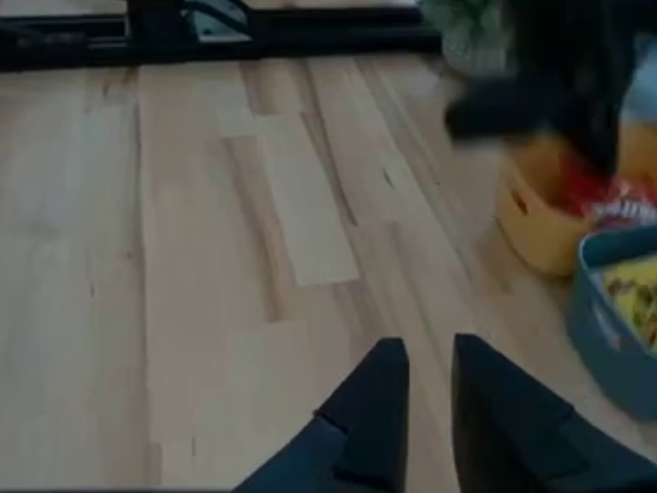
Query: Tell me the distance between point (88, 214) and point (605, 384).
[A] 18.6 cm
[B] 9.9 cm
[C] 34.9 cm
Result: [C]
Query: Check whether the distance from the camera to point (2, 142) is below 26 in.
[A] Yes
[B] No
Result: [A]
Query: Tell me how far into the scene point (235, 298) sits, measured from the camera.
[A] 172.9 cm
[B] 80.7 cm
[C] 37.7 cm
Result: [C]
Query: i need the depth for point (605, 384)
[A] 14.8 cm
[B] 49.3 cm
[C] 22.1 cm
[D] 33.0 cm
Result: [D]
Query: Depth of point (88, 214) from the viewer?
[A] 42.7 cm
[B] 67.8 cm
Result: [A]
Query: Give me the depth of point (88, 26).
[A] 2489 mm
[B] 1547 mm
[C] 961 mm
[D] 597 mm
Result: [D]
